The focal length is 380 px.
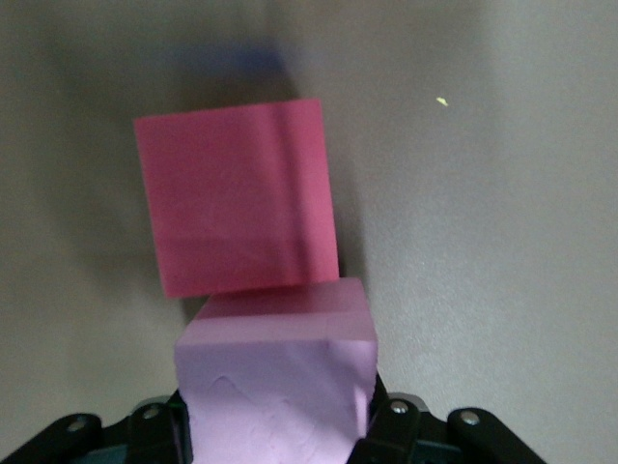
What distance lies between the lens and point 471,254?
7.06 inches

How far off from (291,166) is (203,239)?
37mm

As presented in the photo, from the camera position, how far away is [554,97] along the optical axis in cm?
17.0

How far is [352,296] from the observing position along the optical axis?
0.484 feet

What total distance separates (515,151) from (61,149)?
0.21m

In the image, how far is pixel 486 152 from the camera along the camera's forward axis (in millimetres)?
174

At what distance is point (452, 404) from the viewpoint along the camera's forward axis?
0.619 ft

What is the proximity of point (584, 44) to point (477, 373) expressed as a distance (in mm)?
161

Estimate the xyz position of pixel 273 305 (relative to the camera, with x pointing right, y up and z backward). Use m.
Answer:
(-0.014, -0.026, -0.135)

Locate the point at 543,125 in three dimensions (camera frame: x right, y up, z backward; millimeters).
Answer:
(107, 50, -171)

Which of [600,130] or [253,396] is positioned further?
[600,130]

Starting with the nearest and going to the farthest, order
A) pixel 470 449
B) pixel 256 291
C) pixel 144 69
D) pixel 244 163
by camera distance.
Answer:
1. pixel 470 449
2. pixel 244 163
3. pixel 256 291
4. pixel 144 69

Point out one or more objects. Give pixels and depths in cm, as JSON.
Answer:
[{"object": "red block", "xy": [236, 199], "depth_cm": 12.1}, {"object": "pink block", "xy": [275, 371], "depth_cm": 10.9}]

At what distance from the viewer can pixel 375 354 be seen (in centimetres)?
11.2

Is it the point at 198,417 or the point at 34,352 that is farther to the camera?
the point at 34,352

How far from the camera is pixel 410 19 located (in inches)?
6.57

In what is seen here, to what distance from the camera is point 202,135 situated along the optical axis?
119 mm

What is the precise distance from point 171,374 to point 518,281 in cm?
17.8
